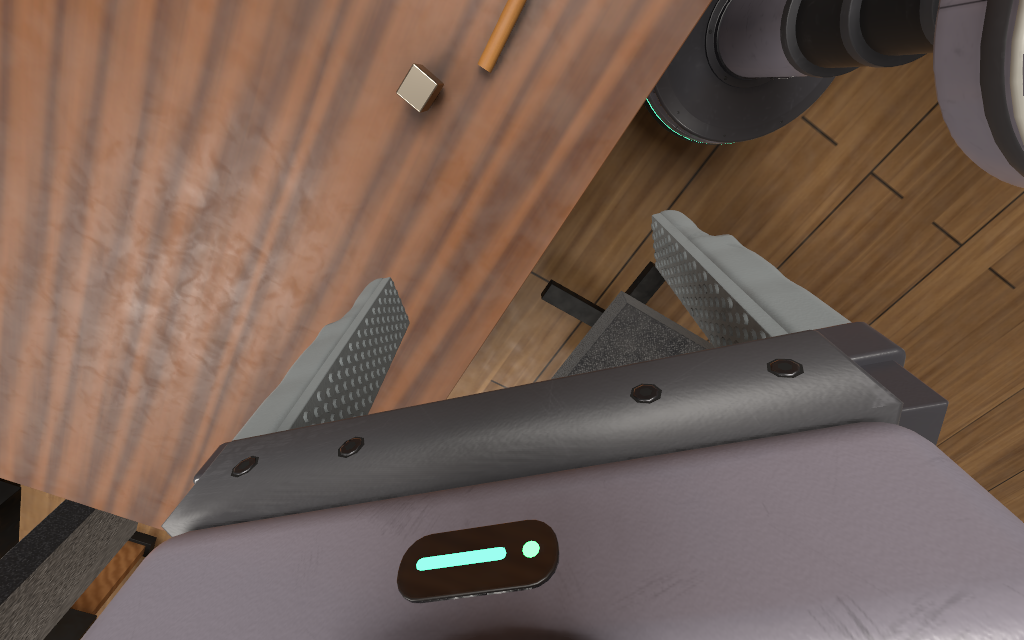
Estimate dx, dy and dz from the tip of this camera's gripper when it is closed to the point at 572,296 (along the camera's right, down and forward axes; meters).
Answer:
(0.182, -0.052, 1.138)

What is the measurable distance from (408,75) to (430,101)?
0.108ft

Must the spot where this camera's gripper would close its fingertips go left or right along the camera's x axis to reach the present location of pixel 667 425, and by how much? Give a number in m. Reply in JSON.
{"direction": "right", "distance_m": 0.018}

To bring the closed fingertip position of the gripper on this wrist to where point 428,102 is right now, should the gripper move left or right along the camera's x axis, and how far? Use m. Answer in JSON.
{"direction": "left", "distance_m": 0.090}

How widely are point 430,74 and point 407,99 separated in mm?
36

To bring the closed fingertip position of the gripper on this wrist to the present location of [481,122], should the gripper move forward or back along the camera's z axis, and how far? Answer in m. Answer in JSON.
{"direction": "forward", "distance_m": 0.295}

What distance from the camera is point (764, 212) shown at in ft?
4.19

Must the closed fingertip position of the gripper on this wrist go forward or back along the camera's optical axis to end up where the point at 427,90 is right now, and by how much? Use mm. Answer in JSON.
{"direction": "forward", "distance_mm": 245}

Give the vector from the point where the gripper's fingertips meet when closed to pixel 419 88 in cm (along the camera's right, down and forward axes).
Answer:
(-9.7, -21.0, 24.4)

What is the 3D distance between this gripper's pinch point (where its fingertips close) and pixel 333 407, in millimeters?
94

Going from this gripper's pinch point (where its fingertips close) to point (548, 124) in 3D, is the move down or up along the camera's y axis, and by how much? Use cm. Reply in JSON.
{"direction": "up", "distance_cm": 19.7}

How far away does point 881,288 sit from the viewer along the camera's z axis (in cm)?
139.1

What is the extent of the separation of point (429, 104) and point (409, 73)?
38 mm

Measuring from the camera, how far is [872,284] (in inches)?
54.51

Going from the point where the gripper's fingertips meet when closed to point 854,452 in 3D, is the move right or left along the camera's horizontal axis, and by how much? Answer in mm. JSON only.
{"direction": "right", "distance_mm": 35}

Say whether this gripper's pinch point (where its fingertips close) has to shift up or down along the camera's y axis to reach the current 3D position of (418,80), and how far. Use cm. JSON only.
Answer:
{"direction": "up", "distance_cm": 21.6}

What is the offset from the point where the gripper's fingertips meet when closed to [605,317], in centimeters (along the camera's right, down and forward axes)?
(19.3, 1.5, 72.5)

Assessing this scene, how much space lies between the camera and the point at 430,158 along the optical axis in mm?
498

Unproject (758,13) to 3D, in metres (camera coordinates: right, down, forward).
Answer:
(0.396, -0.492, 0.690)

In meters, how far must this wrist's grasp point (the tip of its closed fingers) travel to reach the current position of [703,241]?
0.07
